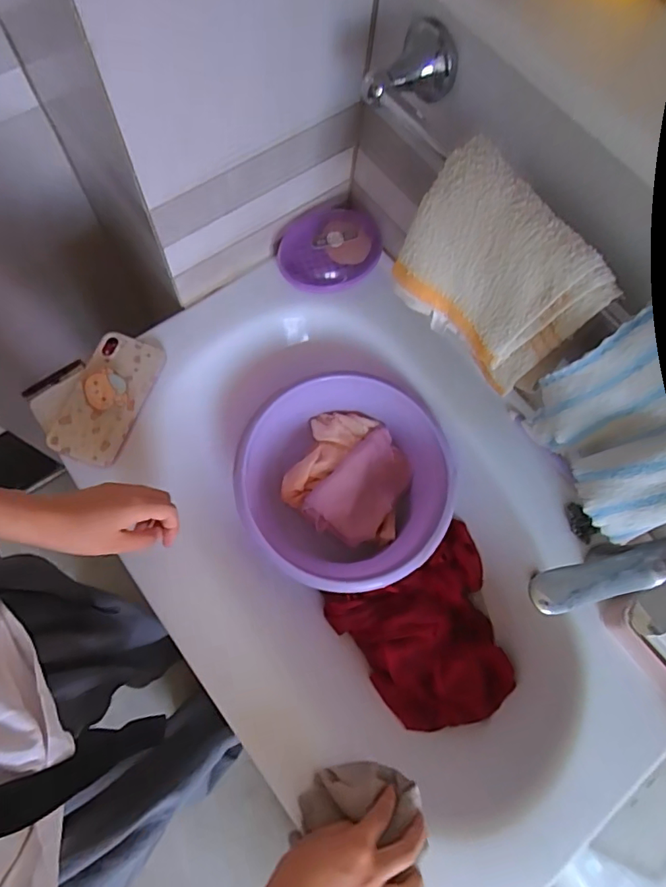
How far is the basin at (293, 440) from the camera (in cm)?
62.9
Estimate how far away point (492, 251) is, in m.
0.408
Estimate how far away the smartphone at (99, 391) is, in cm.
56.8
